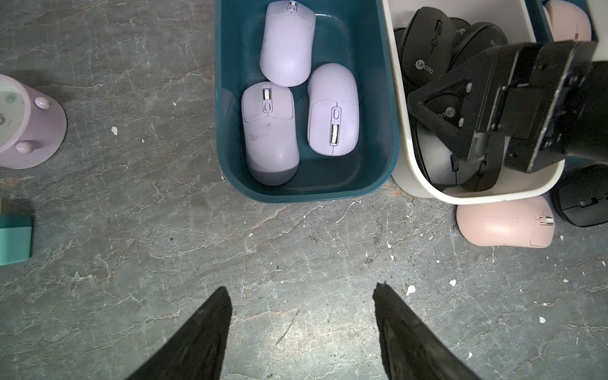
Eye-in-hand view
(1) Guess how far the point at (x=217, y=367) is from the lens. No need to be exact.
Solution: About 8 cm.
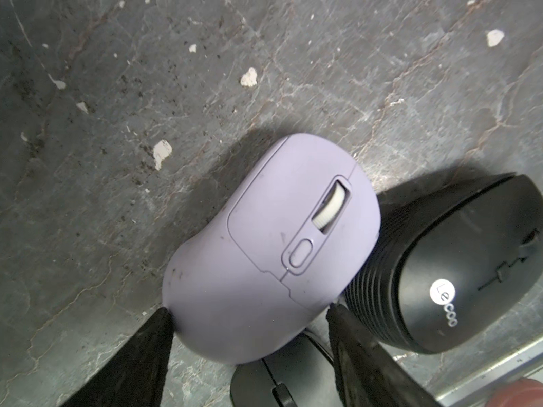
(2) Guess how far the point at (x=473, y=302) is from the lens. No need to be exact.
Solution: About 10 cm.
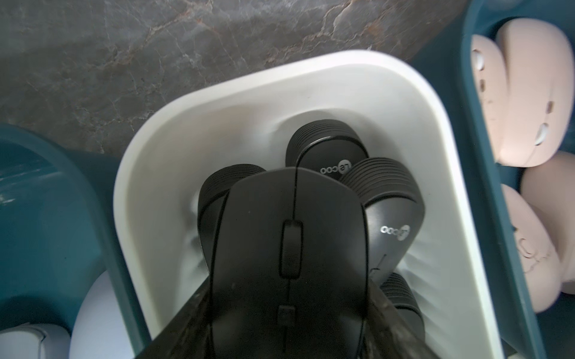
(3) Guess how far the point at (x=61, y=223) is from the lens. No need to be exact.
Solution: About 14 cm.
